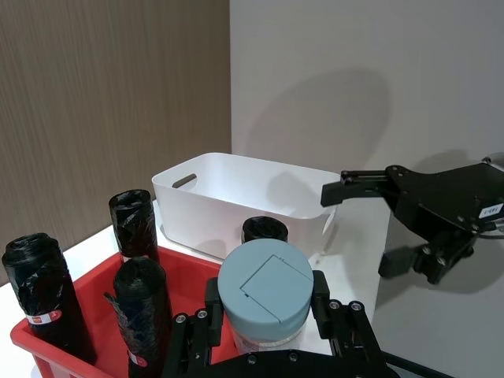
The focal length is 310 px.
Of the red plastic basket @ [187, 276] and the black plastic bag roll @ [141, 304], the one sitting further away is the red plastic basket.
